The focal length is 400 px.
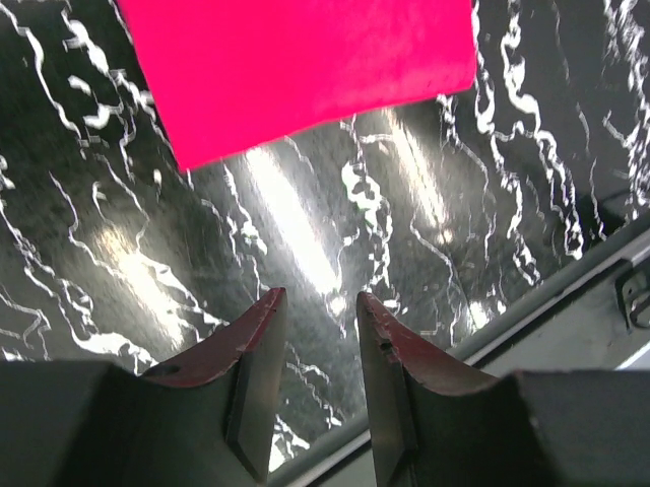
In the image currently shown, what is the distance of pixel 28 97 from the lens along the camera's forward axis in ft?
0.757

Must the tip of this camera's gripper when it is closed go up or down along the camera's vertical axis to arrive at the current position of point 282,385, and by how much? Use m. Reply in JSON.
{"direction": "down", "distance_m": 0.094}

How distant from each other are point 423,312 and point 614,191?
0.810 ft

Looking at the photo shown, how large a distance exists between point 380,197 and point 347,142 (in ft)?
0.168

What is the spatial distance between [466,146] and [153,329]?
0.288 metres

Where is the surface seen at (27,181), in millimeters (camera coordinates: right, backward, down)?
(-182, -239, -40)

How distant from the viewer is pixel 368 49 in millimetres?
265

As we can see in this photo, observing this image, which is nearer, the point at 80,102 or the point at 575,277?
the point at 80,102

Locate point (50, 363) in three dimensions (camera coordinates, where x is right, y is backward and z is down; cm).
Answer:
(-2.5, -3.5, 1.1)

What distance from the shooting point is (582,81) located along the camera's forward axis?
0.362 meters

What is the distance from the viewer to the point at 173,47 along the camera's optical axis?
0.756ft

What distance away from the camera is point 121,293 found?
27.0 centimetres

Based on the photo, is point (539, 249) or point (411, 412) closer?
point (411, 412)

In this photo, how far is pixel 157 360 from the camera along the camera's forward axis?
11.34 inches

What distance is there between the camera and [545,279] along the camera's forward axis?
40.0cm

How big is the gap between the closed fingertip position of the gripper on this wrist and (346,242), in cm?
17.1

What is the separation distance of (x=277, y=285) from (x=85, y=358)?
5.58 inches

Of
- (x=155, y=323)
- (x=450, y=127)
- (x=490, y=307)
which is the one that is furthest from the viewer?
(x=490, y=307)

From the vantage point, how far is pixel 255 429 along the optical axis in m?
0.097

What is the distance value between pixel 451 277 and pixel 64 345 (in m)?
0.308

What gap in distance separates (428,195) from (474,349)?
0.168 metres

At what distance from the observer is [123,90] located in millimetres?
245

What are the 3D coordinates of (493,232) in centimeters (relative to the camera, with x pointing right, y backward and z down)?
(15.4, -36.4, -1.3)

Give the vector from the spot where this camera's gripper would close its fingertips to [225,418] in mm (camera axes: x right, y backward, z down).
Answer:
(-16, 80, 11)

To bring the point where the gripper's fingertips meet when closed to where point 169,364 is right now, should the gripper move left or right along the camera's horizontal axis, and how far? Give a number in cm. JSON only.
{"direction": "left", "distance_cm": 2.9}

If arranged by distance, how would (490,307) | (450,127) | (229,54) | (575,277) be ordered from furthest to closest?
(575,277)
(490,307)
(450,127)
(229,54)
